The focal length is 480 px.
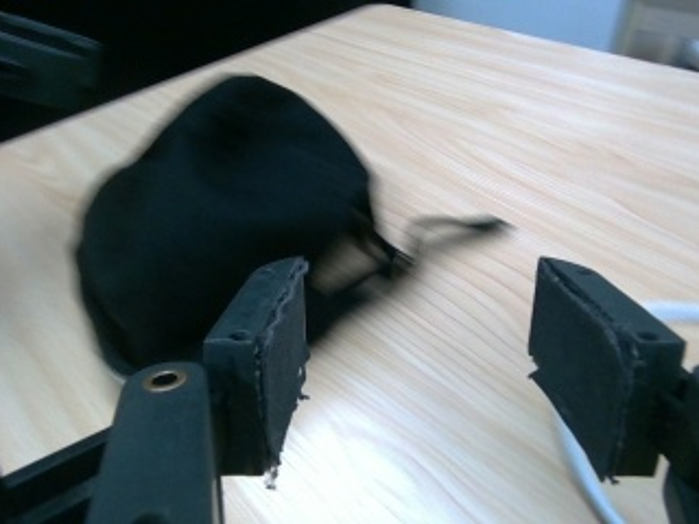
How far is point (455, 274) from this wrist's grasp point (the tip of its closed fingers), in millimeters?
158

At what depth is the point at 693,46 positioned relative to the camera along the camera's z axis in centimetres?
137.5

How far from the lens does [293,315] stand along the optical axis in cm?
9.0

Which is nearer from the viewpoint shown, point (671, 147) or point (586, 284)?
point (586, 284)

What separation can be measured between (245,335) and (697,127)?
41.4 centimetres

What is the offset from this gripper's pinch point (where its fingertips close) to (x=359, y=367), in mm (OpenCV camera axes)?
(-11, 44, 114)

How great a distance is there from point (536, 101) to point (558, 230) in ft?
0.570

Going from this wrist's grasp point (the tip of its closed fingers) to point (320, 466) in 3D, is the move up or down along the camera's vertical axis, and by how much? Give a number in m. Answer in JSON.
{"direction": "down", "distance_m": 0.077}

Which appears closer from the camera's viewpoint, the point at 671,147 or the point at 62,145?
the point at 671,147

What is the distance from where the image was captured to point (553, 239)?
275mm

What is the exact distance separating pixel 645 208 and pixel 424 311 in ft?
0.539

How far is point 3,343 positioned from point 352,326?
18.4 centimetres

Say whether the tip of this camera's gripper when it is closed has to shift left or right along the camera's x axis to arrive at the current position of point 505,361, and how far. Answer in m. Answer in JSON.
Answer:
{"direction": "right", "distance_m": 0.058}

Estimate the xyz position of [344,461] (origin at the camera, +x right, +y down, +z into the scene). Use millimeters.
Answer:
(-2, 82, 194)

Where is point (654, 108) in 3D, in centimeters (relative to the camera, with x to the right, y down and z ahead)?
(25.4, -12.8, 37.7)

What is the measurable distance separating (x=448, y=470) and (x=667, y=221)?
0.686 ft

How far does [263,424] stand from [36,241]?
0.317 meters

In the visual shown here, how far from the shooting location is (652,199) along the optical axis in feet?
0.960

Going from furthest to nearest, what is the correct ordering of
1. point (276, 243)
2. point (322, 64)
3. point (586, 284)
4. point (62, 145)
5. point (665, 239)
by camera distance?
point (322, 64), point (62, 145), point (665, 239), point (276, 243), point (586, 284)

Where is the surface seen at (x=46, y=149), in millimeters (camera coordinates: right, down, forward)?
(-254, -95, 414)

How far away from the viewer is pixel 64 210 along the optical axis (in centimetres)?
34.4

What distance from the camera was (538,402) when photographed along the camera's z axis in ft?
0.663

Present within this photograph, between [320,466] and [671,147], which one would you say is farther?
[671,147]

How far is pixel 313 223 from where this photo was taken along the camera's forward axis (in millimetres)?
231

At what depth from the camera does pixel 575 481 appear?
6.97 inches

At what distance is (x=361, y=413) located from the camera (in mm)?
209

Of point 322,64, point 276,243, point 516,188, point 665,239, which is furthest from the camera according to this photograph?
point 322,64
